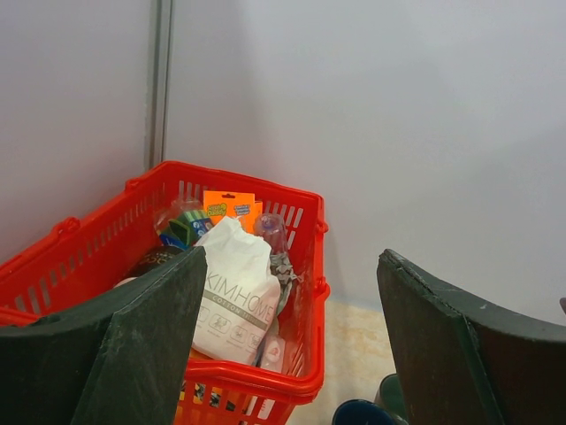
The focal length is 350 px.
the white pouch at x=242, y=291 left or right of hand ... left
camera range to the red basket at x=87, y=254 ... 17.4in
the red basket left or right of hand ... left
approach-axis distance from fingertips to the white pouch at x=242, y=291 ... 4.4in
